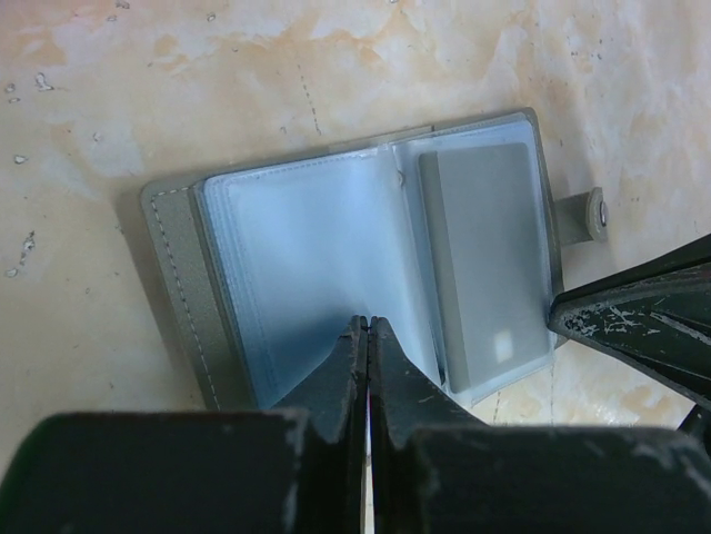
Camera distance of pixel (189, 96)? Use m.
That's 0.131 meters.

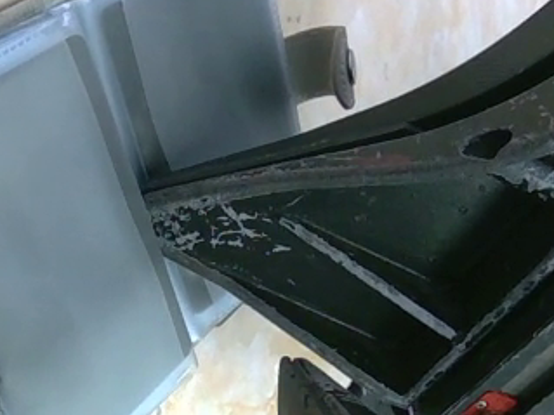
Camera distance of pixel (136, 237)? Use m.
That's 0.177 meters.

